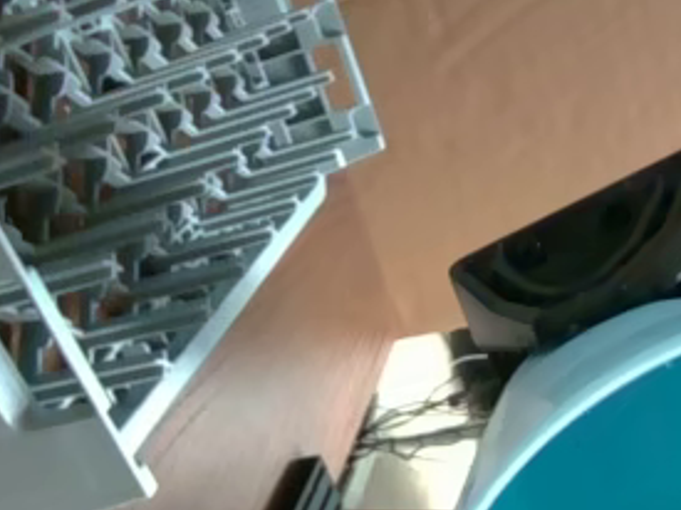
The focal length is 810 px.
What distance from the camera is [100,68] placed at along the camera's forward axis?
52.9cm

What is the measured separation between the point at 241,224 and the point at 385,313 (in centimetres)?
39.8

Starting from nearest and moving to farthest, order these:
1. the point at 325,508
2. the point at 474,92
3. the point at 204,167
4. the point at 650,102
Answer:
the point at 204,167, the point at 325,508, the point at 650,102, the point at 474,92

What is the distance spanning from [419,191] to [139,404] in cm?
53.3

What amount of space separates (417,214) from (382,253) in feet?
0.222

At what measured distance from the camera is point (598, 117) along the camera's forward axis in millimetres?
838

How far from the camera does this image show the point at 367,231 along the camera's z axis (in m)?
0.965

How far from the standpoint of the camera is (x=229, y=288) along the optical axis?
0.542 m

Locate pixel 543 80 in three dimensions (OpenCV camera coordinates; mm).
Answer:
(216, -184, 843)

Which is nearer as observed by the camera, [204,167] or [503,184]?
[204,167]

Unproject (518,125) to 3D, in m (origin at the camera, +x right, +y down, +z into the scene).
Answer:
(0.195, -0.140, 0.866)

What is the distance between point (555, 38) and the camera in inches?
32.40

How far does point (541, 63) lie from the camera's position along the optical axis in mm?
837

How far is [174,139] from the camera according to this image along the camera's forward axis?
592mm

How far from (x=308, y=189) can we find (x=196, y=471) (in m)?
0.232

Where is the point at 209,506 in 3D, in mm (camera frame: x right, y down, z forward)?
(-88, 172, 554)

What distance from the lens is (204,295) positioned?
0.533 meters

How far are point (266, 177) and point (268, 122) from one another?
44 millimetres

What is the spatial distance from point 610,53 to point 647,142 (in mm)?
102

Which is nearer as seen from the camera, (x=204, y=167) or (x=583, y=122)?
(x=204, y=167)

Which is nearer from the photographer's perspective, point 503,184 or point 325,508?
point 325,508

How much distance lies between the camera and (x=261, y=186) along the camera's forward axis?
0.625 meters

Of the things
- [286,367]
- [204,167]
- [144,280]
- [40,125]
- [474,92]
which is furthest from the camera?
[474,92]
